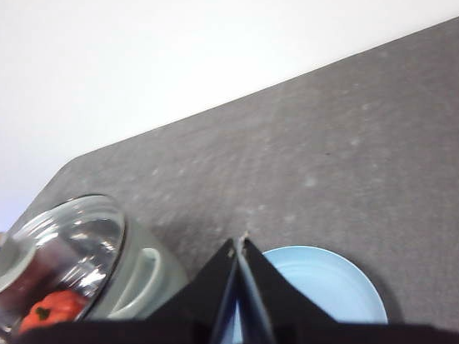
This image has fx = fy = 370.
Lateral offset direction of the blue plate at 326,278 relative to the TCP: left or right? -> right
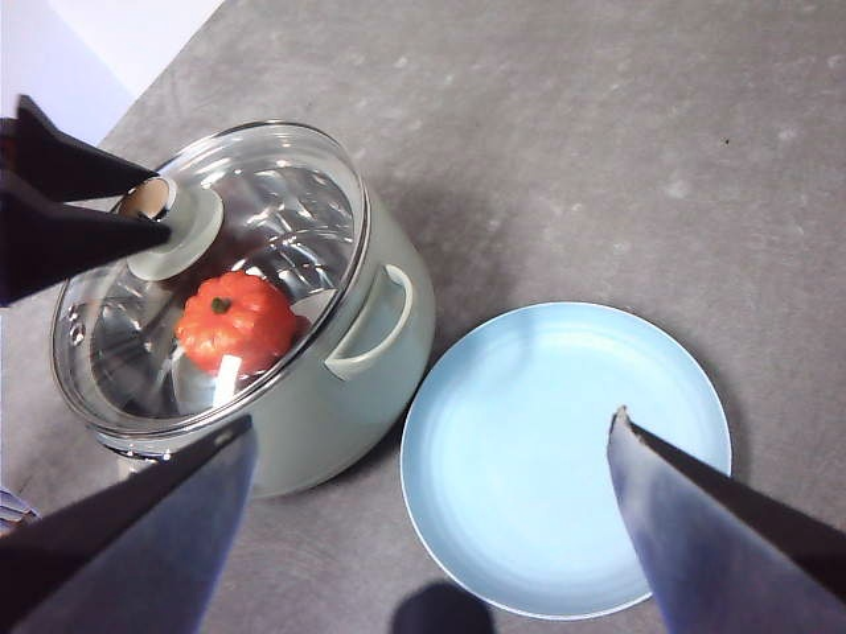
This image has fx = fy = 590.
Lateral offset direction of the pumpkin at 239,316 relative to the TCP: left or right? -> left
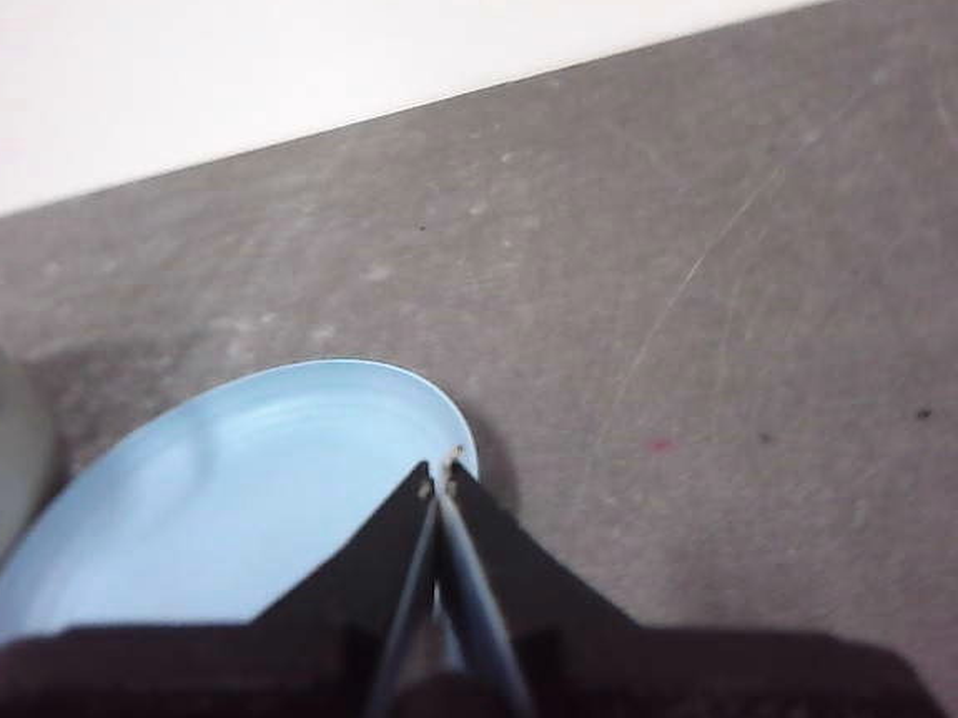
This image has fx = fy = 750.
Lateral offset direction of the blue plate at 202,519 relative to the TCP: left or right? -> left
